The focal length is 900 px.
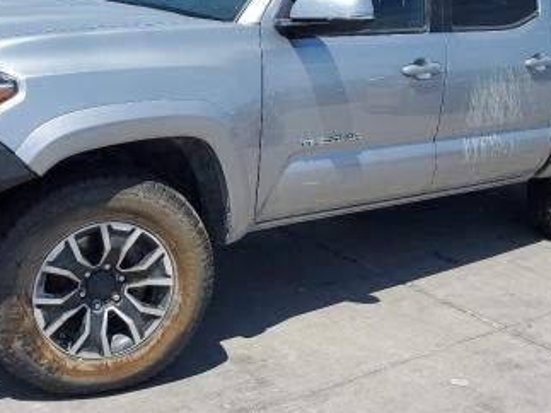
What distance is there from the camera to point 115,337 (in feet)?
11.0

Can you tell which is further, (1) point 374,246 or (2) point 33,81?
(1) point 374,246

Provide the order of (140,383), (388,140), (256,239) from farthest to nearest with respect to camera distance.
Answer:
(256,239)
(388,140)
(140,383)

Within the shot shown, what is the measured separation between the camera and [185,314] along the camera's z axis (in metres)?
3.43

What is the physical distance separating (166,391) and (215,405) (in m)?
0.21

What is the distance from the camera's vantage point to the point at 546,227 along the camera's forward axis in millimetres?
5570

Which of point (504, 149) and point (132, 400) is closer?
point (132, 400)

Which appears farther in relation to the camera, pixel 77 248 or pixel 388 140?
pixel 388 140

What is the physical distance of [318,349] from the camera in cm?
389

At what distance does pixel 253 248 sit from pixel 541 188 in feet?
5.84

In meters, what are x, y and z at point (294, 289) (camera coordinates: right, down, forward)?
(0.09, 0.41, 4.55)

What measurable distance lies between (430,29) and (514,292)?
1.45 m

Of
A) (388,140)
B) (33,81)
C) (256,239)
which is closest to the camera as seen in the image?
(33,81)

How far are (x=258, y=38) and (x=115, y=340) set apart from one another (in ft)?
4.19

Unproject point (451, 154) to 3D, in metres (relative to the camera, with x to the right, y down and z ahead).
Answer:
(0.85, -0.25, 4.40)

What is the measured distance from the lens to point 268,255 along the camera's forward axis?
16.5 feet

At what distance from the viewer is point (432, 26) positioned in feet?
13.9

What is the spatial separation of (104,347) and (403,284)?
193 centimetres

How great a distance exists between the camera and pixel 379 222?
19.0 feet

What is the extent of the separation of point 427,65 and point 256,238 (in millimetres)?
1646

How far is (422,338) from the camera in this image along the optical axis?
408cm

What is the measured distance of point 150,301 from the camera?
3.43 metres

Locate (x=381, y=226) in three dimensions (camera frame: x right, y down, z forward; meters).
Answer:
(0.66, 0.12, 5.71)
